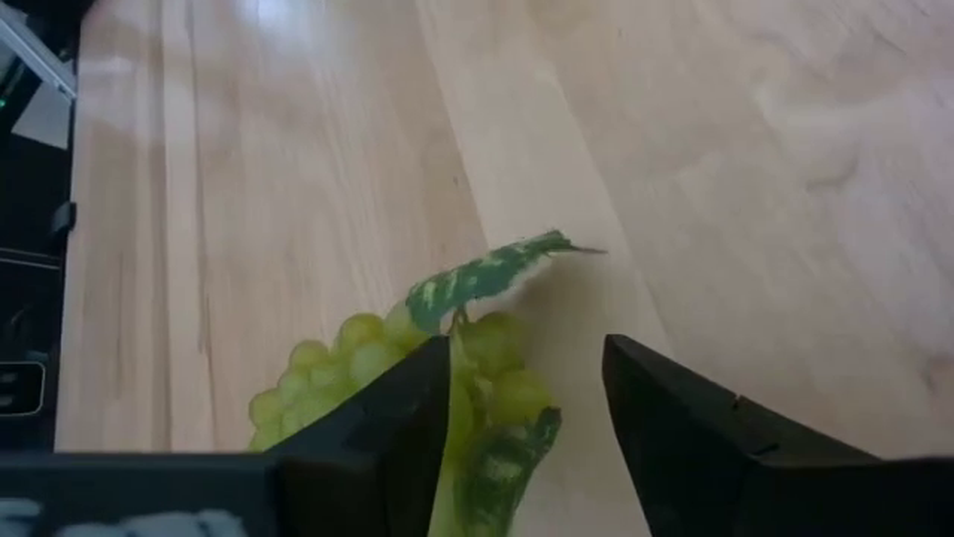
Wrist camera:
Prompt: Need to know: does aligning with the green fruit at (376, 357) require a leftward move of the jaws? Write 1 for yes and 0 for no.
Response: 1

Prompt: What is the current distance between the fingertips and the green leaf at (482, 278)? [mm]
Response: Approximately 29mm

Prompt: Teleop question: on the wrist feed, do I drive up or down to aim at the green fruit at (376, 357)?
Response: Down

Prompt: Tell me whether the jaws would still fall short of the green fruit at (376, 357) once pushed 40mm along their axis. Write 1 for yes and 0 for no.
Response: 0

